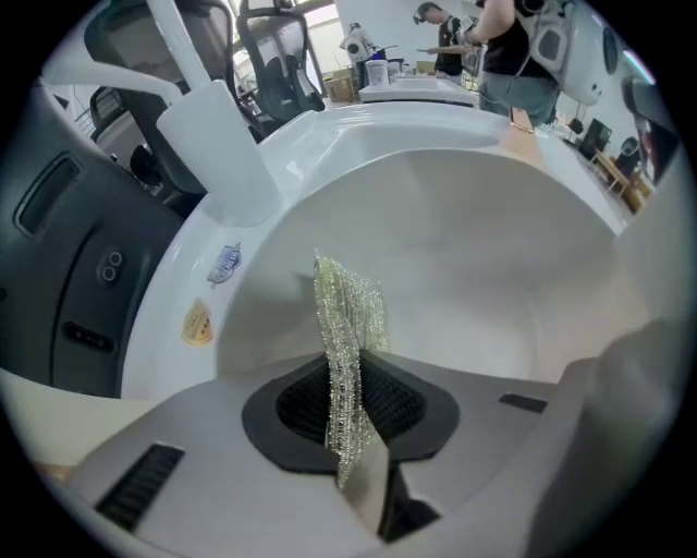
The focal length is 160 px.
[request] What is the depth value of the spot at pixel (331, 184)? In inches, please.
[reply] About 5.4 in from the camera.
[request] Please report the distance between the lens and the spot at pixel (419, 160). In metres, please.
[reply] The spot at pixel (419, 160) sits about 0.132 m away.
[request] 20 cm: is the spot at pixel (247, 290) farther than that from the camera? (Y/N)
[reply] N
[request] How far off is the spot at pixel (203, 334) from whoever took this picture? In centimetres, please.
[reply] The depth is 10.0 cm.
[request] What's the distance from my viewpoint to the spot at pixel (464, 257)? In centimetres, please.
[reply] Approximately 15.5 cm.
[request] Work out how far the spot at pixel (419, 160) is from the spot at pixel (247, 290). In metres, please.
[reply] It comes to 0.188 m.
